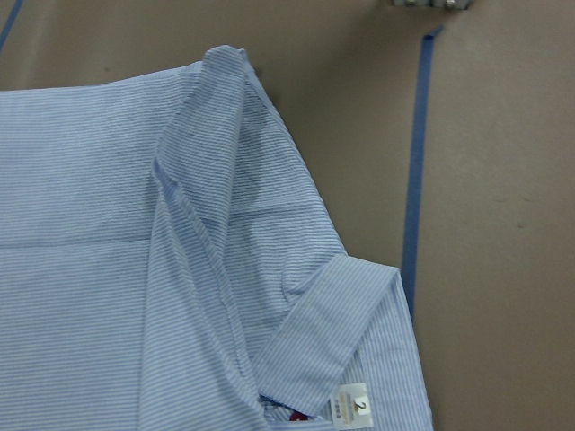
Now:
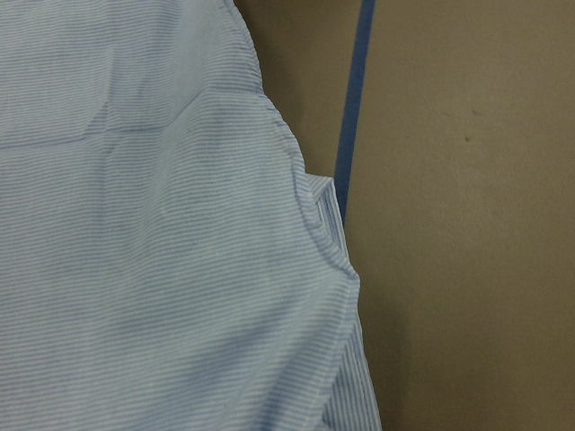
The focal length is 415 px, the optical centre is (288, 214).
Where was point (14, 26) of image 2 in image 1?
[100, 114]
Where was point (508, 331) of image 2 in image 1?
[562, 407]
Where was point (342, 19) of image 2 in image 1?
[400, 105]
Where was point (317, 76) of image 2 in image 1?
[380, 163]
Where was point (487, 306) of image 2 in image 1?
[543, 384]
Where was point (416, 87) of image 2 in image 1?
[471, 174]
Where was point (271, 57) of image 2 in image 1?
[337, 143]
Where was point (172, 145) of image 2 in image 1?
[254, 231]
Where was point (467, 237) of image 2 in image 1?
[523, 320]
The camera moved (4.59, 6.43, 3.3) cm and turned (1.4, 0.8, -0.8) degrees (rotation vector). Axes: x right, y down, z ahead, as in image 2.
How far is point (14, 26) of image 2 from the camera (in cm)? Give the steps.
Match in image 1: (100, 114)
Lens distortion: small
Without the rotation = (100, 114) rotated by (-1.4, -0.8, 0.8) degrees = (95, 121)
Shift in y = 121 - 26 = 95 px
Pixels from centre = 121 - 214 = -93 px
Depth = (focal length * move down - pixels from centre * move ahead) / shift = (415 * 6.43 - (-93) * 3.3) / 95 = (2668.45 - (-306.9)) / 95 = 2975.35 / 95 = 31.3 cm
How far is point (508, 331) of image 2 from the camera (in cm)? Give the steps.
Match in image 1: (562, 407)
Lens distortion: small
Without the rotation = (562, 407) rotated by (-1.4, -0.8, 0.8) degrees = (554, 421)
Shift in y = 421 - 331 = 90 px
Pixels from centre = 421 - 214 = 207 px
Depth = (focal length * move down - pixels from centre * move ahead) / shift = (415 * 6.43 - 207 * 3.3) / 90 = (2668.45 - 683.1) / 90 = 1985.35 / 90 = 22.1 cm
